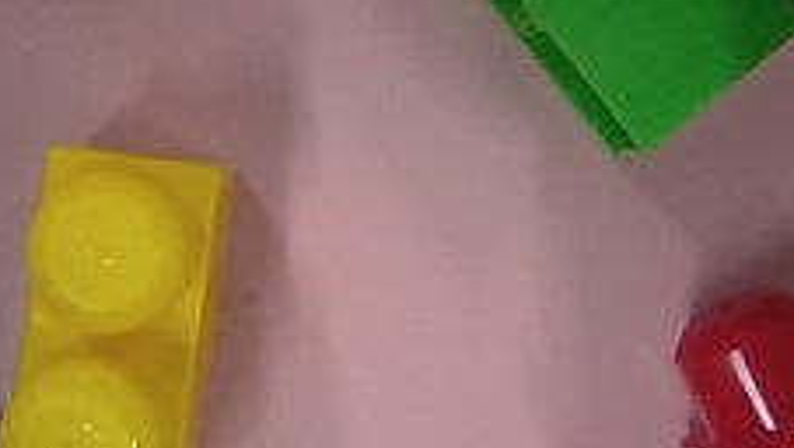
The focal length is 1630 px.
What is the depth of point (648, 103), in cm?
29.0
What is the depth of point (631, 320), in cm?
32.0
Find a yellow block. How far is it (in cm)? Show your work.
Location: (127, 236)
Opposite edges: (26, 328), (206, 355)
Size in pixels = sqrt((206 - 26)^2 + (355 - 328)^2) = 182 px
Actual size: about 3.2 cm
Depth = focal length * actual size / size in pixels = 1630 * 3.2 / 182 = 28.7 cm
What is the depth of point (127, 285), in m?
0.274
